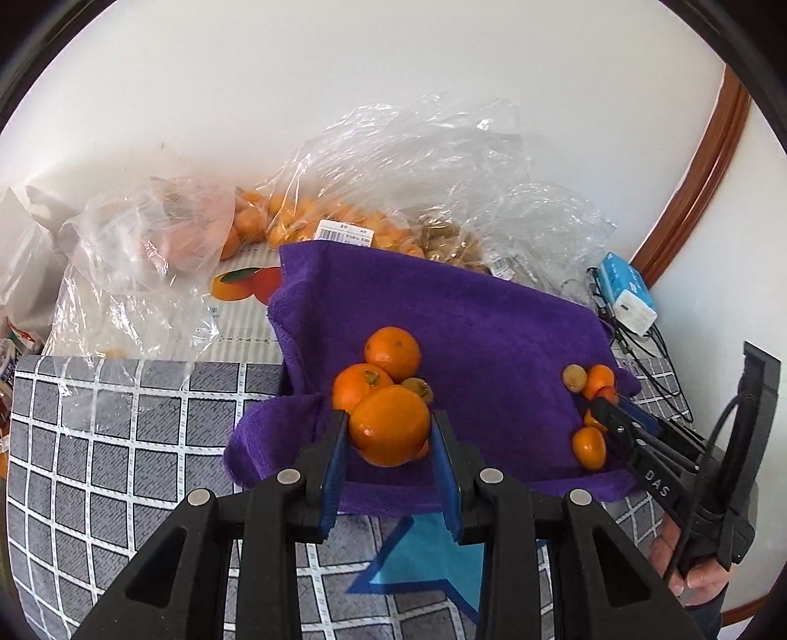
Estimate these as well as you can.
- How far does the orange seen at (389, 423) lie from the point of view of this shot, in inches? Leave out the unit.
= 4.1
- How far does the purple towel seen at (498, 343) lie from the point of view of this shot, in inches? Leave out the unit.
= 11.0
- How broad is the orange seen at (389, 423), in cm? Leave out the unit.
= 3.0
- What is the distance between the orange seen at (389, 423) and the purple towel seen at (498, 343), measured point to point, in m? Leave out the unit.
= 0.207
